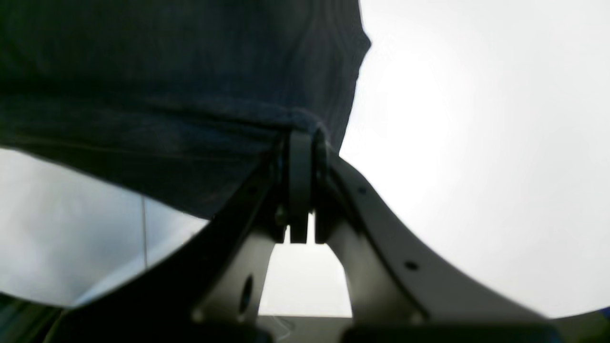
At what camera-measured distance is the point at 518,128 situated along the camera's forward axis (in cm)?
21.5

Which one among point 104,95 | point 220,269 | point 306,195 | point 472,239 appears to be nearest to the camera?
point 220,269

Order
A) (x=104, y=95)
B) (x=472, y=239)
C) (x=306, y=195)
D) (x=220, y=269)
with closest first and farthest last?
(x=220, y=269), (x=306, y=195), (x=104, y=95), (x=472, y=239)

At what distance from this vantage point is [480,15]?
0.627 feet

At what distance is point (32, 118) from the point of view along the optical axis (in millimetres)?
169

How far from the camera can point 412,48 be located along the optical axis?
7.61 inches

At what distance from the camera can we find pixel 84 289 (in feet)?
0.734

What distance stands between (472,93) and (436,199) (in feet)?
0.298

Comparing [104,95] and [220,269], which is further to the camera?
[104,95]

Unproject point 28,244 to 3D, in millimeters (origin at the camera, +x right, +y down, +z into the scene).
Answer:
(-228, 59, 210)

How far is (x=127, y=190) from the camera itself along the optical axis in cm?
19.9

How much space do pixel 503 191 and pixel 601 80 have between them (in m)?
0.117

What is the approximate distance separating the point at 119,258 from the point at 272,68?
0.201 meters

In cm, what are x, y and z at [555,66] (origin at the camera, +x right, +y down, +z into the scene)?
(19.9, -8.4, 20.5)

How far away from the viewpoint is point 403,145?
212mm

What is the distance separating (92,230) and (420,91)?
0.284 meters

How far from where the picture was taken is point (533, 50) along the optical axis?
0.657 feet

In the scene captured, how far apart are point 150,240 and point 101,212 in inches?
1.72

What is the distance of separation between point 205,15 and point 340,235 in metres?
0.167

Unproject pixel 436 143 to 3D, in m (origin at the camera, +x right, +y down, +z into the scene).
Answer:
(0.107, -0.024, 0.214)

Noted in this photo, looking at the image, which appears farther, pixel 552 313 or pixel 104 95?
pixel 552 313

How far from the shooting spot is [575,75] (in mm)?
208

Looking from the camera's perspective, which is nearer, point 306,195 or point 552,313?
point 306,195
